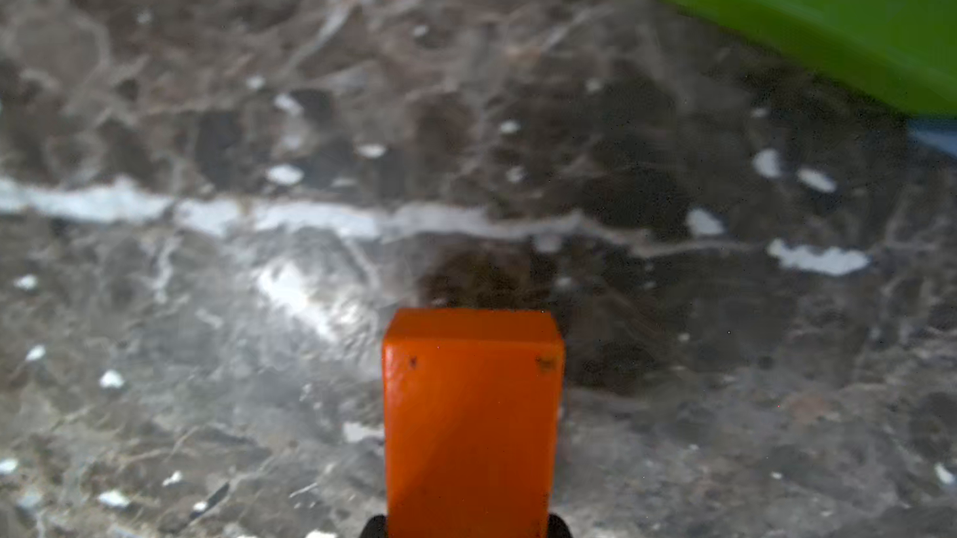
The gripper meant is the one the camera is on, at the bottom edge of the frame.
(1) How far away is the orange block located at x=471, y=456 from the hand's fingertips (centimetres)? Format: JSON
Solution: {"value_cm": 3.3}
